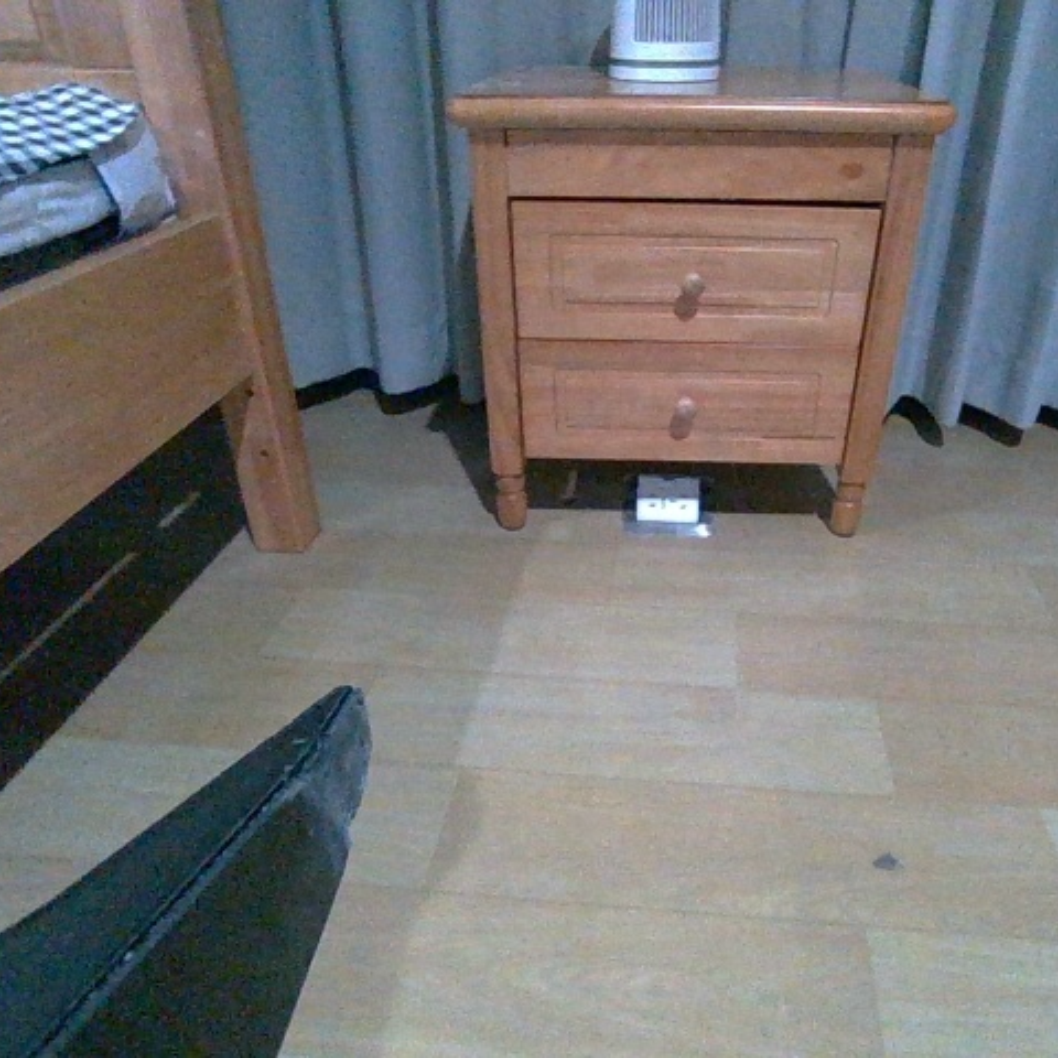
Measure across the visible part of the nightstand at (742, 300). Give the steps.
True size: about 43.7 cm
Edges: (482, 295), (903, 304)
Apparent size = sqrt((903 - 482)^2 + (304 - 295)^2) = 421 px
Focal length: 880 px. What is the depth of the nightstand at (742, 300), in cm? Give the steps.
Distance = focal length * true size / apparent size = 880 * 43.7 / 421 = 91.3 cm
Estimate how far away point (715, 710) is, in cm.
84.1
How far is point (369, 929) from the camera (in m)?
0.643
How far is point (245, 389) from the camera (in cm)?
94.3
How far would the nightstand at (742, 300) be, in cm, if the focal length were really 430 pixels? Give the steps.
Distance = focal length * true size / apparent size = 430 * 43.7 / 421 = 44.6 cm
